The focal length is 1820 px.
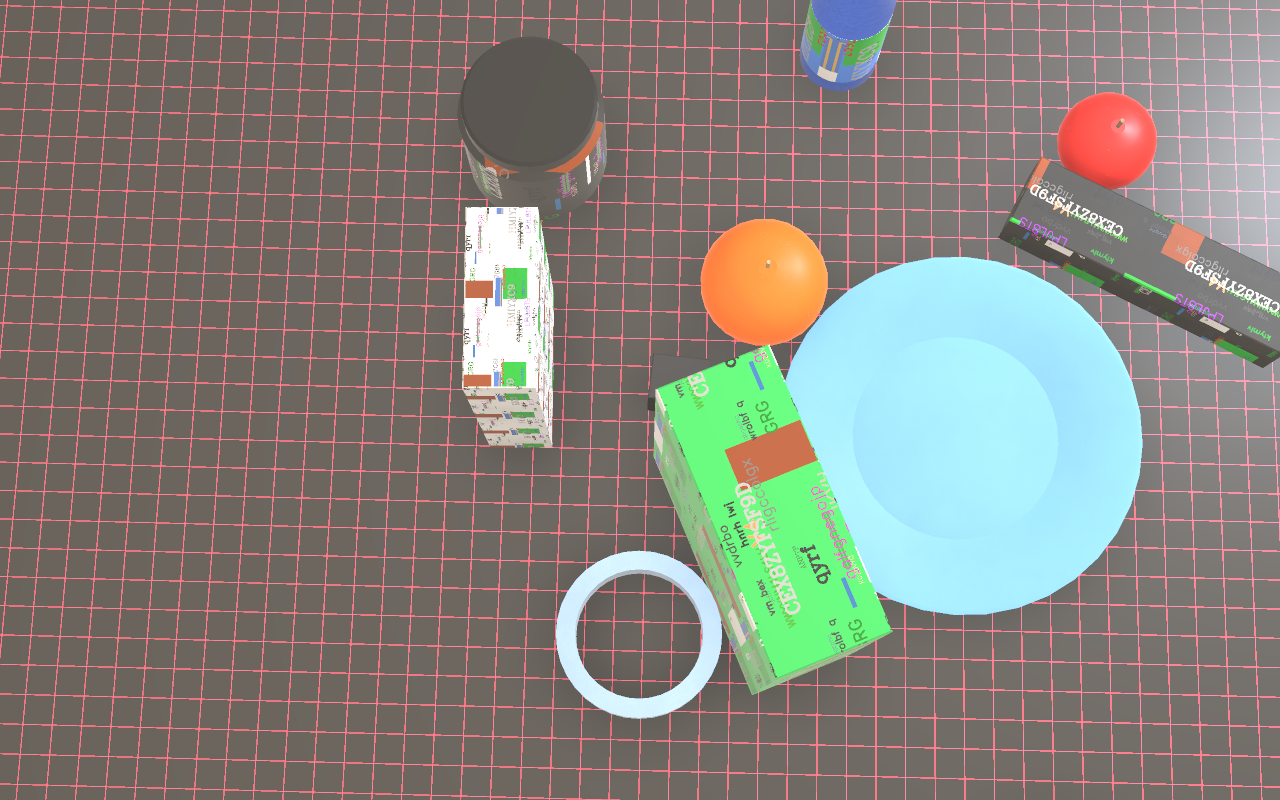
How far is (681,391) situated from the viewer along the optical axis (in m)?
0.921

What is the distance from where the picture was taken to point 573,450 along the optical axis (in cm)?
112.2

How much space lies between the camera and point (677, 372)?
1089mm

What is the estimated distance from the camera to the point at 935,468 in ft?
3.658

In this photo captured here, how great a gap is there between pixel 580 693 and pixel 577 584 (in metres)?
0.068

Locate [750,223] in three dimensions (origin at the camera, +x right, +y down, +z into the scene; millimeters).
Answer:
(66, -106, 1092)

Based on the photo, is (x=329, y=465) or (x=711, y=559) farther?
(x=329, y=465)

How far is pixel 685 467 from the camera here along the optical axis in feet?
3.049

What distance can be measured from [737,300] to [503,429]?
158 millimetres

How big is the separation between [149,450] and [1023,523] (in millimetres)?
538

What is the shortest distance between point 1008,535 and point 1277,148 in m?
0.308

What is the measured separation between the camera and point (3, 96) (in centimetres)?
116.8

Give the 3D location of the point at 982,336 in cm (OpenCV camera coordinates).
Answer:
(21.3, -3.9, 113.0)

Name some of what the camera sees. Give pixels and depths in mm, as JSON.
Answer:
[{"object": "box", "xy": [763, 521], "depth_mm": 907}]

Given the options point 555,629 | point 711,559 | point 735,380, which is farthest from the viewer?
point 555,629

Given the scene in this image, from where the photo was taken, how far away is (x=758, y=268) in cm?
107.1

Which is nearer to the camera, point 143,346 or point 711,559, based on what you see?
point 711,559

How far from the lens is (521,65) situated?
1064 millimetres
